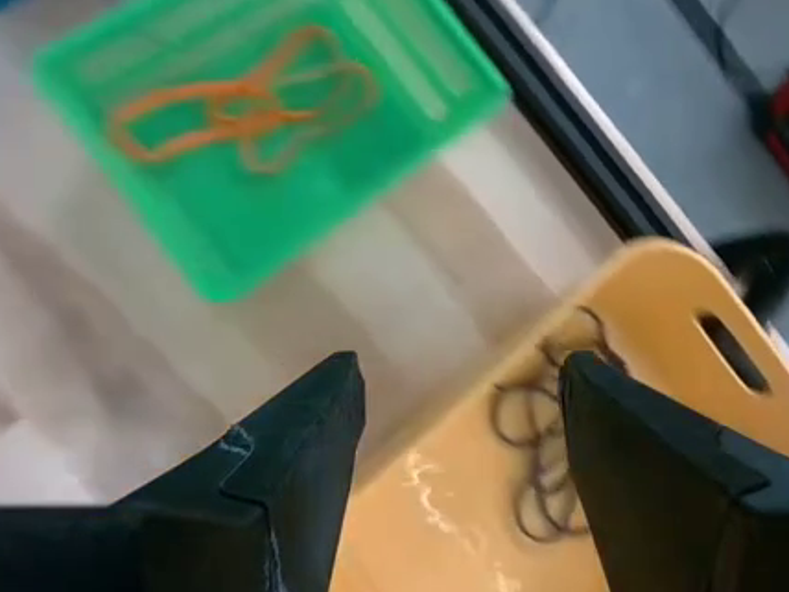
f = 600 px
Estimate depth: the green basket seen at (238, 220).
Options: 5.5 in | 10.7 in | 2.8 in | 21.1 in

10.7 in

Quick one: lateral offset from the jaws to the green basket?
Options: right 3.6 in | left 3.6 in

left 3.6 in

